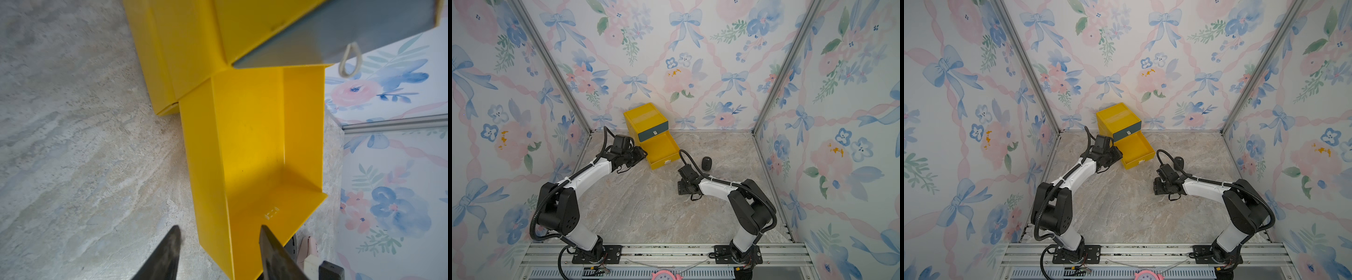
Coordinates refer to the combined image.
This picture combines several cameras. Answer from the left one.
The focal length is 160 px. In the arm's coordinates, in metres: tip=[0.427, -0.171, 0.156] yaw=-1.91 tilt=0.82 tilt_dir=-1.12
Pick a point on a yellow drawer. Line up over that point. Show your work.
Yellow drawer: at (252, 145)
Where the gripper would land: (157, 190)
Error right in the image ≈ 0.107 m
Error up in the image ≈ 0.054 m
Image right, in the arm's axes = (cos(yaw), sin(yaw)) = (cos(-1.91), sin(-1.91)) = (-0.333, -0.943)
Image up, in the arm's axes = (-sin(yaw), cos(yaw)) = (0.943, -0.333)
Move = error right × image right + error up × image up = 0.107 × (-0.333, -0.943) + 0.054 × (0.943, -0.333) = (0.015, -0.119) m
New position = tip + move = (0.427, -0.171) + (0.015, -0.119) = (0.442, -0.290) m
Distance to move = √(0.015² + (-0.119)²) = 0.120 m
Lined up before moving (within 0.02 m)? 0.120 ≥ 0.02, so no
